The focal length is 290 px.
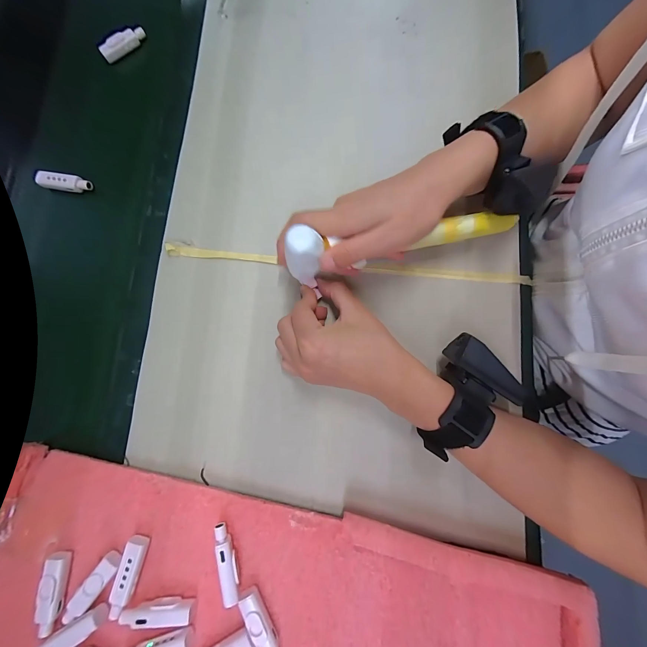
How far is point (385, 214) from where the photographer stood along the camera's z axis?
21.5 centimetres

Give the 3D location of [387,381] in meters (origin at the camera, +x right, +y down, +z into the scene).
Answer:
(0.051, 0.046, 0.226)

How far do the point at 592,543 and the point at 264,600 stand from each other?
0.25 m

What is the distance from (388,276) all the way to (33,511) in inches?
15.39

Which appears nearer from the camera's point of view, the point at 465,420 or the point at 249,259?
the point at 465,420

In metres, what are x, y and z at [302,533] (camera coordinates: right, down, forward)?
(-0.018, 0.180, 0.244)

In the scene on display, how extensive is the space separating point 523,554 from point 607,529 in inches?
3.30

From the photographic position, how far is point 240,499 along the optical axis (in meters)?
0.25

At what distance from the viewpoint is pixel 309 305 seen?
0.25m

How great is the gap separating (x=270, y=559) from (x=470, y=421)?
0.20 metres

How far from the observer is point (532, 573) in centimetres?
22.6

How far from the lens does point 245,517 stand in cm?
24.9

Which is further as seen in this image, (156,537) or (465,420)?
(156,537)

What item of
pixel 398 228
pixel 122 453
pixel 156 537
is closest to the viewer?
pixel 398 228

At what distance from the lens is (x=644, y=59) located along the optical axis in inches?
7.31

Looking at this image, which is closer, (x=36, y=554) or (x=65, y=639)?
(x=65, y=639)

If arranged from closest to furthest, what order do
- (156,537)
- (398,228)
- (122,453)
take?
(398,228) < (156,537) < (122,453)

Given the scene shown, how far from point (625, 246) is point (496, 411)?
14.7 centimetres

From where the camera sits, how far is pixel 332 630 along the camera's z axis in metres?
0.23

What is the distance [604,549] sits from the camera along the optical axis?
20.0 centimetres

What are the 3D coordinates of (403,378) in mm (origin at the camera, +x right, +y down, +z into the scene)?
(63, 43, 225)

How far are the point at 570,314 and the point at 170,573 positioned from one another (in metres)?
0.42

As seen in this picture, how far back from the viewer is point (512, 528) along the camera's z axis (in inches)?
10.01
